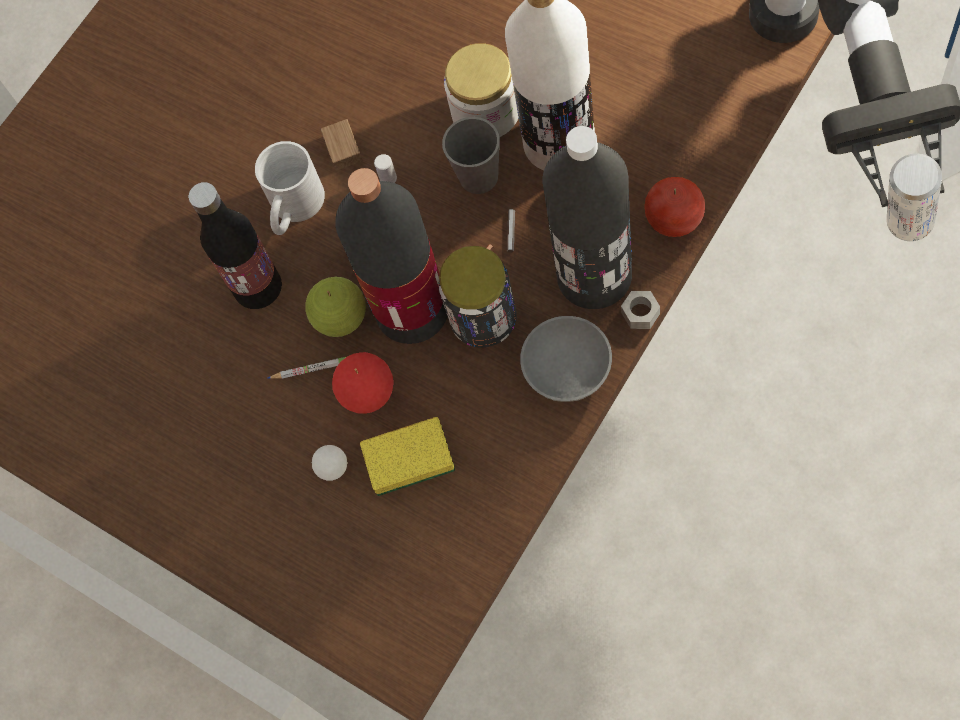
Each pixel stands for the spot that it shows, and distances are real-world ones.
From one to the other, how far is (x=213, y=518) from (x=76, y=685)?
1045 millimetres

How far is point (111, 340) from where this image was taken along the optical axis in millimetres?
1762

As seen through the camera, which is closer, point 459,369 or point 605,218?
point 605,218

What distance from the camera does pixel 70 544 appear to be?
2.647 metres

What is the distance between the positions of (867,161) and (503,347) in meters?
0.456

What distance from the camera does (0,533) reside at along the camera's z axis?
46.33 inches

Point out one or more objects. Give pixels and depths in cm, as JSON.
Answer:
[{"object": "ball", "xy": [329, 462], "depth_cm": 163.1}, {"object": "bowl", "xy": [566, 358], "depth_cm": 168.3}]

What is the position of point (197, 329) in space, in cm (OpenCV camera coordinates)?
(-33.7, -3.6, 175.4)

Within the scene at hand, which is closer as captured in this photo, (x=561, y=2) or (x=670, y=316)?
(x=561, y=2)

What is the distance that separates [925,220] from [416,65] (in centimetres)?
66.0

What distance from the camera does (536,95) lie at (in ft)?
5.324

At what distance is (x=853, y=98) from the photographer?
9.209 ft

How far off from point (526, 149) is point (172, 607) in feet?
4.000

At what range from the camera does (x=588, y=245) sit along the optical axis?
1553 mm

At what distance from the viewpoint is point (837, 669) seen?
2.415 meters

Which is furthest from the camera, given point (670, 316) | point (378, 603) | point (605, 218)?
point (670, 316)

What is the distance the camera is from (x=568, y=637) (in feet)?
8.149

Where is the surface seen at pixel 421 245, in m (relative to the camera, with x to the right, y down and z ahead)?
(-0.061, -0.120, 1.542)
